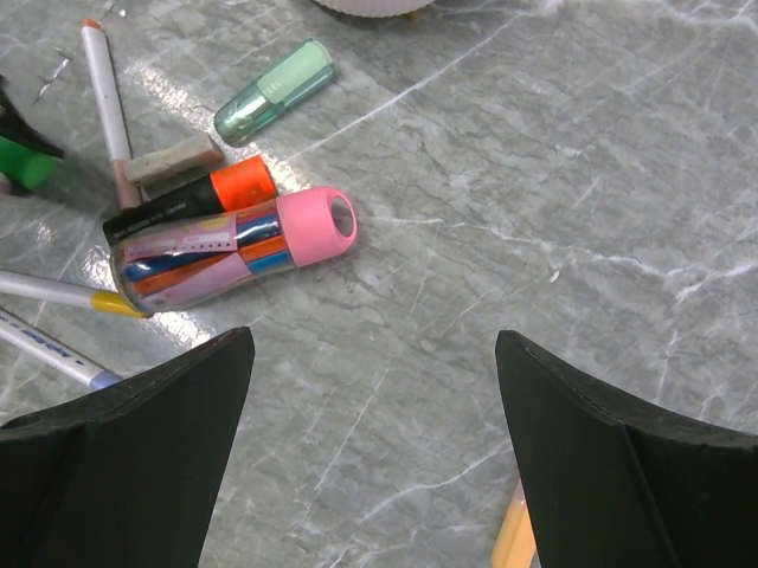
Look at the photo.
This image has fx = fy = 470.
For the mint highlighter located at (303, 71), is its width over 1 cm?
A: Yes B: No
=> A
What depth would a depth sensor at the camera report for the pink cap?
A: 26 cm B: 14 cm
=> A
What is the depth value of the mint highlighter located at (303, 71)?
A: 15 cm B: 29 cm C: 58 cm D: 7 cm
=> B
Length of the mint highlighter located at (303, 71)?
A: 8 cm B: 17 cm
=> A
